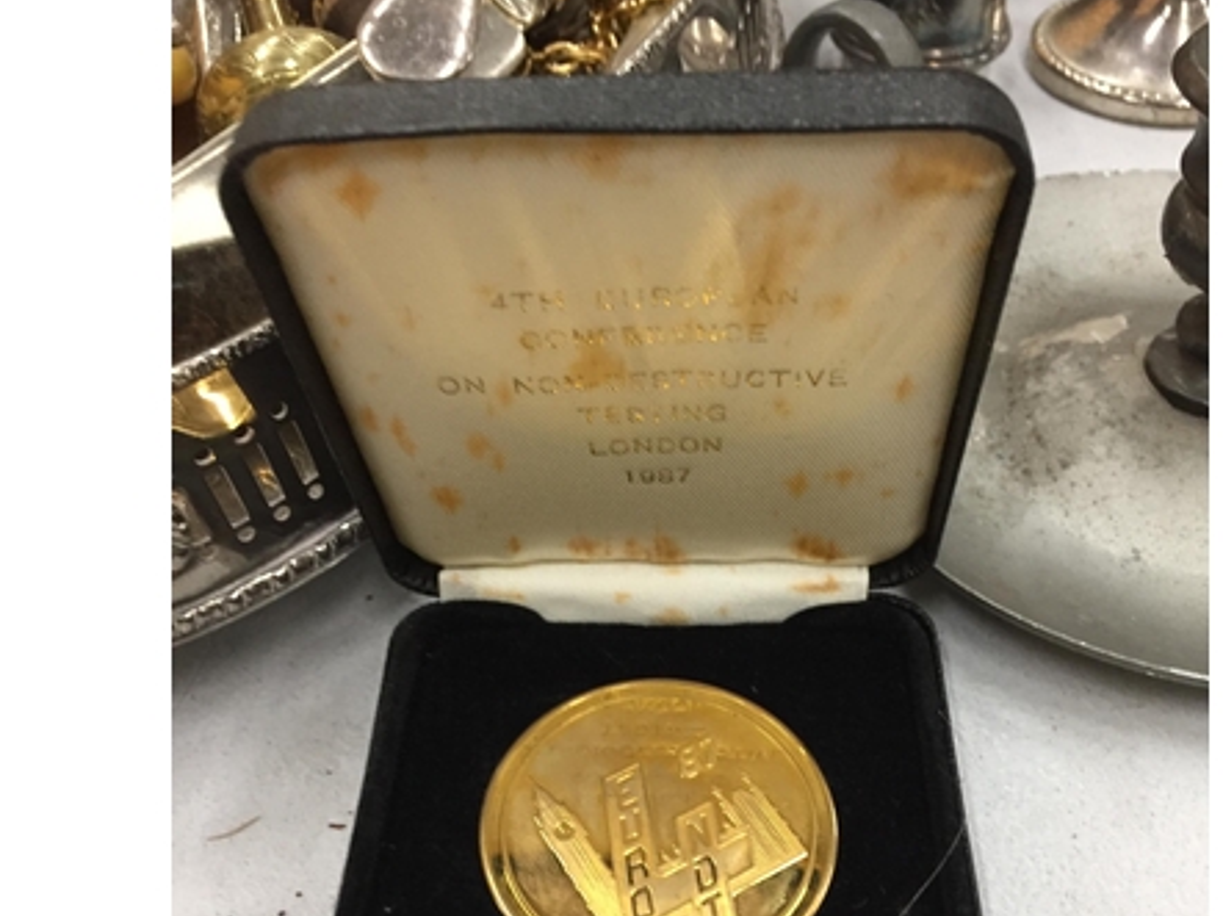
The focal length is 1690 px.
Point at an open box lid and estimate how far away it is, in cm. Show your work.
Position in the image: (643, 325)
Endpoints: (272, 308), (991, 341)
Apparent span = √((991 - 272)² + (341 - 308)²) = 720 px
Actual span ≈ 9.5 cm
Depth = focal length · actual span / apparent span = 1690 · 9.5 / 720 = 22.3 cm
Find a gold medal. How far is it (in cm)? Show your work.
Position in the image: (657, 837)
Endpoints: (482, 834), (834, 839)
Apparent span = √((834 - 482)² + (839 - 834)²) = 352 px
Actual span ≈ 5.1 cm
Depth = focal length · actual span / apparent span = 1690 · 5.1 / 352 = 24.5 cm
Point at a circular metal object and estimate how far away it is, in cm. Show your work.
Position in the image: (1088, 444)
Endpoints: (1077, 178), (1094, 654)
Apparent span = √((1094 - 1077)² + (654 - 178)²) = 476 px
Actual span ≈ 7.8 cm
Depth = focal length · actual span / apparent span = 1690 · 7.8 / 476 = 27.7 cm
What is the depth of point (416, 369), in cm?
22.9
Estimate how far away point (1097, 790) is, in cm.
25.9
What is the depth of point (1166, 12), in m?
0.36
